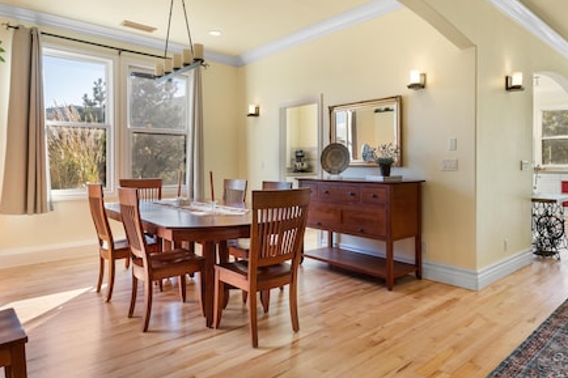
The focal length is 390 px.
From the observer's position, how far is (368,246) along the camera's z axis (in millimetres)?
4311

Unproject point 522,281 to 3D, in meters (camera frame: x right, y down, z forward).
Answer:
(2.33, 0.91, 3.56)

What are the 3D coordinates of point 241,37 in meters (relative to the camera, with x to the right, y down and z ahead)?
(-0.56, -2.08, 5.25)

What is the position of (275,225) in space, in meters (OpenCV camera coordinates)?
(-0.04, 0.23, 2.56)

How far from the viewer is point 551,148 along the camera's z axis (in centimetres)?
818

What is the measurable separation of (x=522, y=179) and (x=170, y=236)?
148 inches

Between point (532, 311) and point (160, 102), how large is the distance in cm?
515

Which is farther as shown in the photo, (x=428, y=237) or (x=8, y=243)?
(x=8, y=243)

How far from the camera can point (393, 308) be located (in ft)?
10.0

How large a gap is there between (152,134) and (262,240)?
3.73 m

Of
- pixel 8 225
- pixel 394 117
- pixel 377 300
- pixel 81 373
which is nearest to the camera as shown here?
pixel 81 373

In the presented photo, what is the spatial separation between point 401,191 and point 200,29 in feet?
11.0

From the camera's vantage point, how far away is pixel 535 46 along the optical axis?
4.10m

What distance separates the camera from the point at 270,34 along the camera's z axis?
5.10 m

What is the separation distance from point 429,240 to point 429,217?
0.22 meters

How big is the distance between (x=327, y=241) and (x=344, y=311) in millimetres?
1761

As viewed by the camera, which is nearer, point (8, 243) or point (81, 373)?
point (81, 373)

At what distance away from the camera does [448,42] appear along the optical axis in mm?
3407

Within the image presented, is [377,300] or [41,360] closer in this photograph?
[41,360]

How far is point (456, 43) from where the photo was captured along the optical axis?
10.6ft

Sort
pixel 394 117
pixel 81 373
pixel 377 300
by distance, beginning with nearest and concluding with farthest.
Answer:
pixel 81 373
pixel 377 300
pixel 394 117

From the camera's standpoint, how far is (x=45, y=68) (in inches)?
194

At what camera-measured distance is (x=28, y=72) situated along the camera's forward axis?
4583 millimetres
